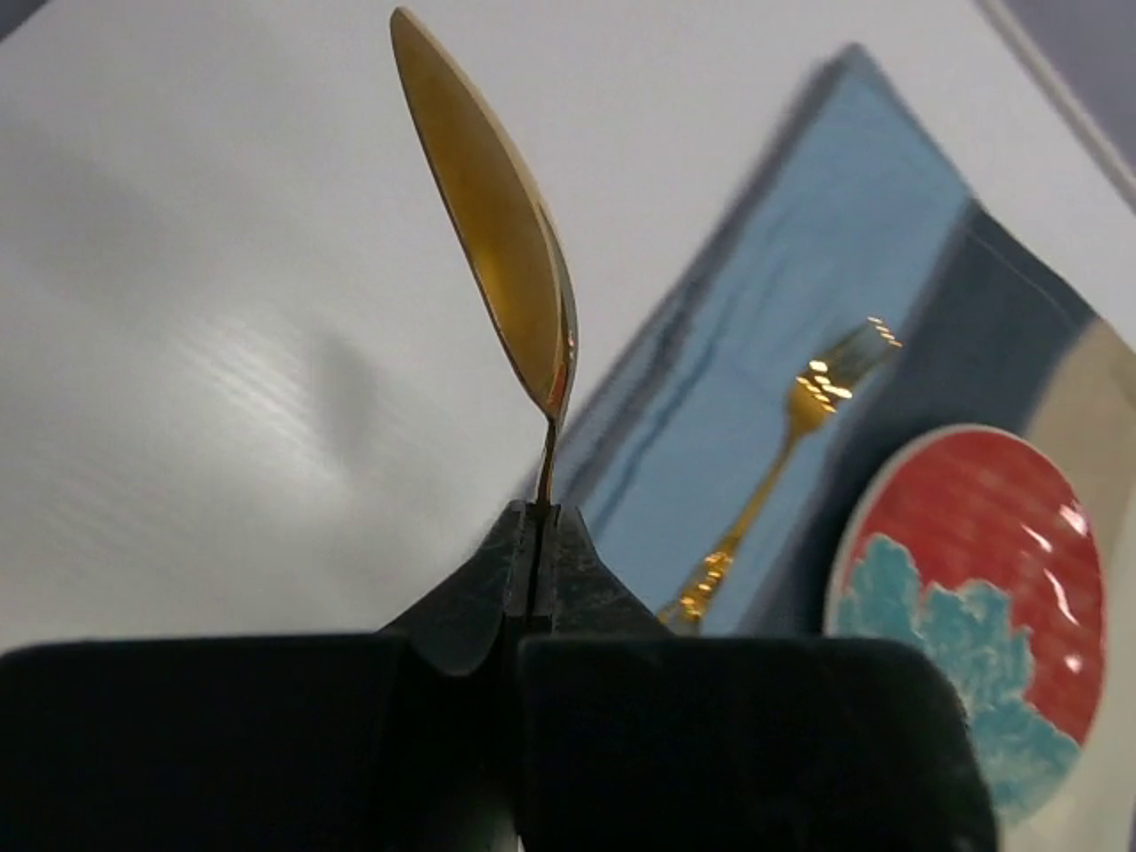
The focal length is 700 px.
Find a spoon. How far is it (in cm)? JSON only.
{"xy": [483, 178], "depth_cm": 11.7}
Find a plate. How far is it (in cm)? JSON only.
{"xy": [968, 563], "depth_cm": 38.4}
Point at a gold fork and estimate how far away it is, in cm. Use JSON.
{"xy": [829, 377], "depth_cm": 35.5}
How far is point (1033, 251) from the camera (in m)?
0.44
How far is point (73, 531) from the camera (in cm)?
23.2
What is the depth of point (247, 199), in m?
0.26
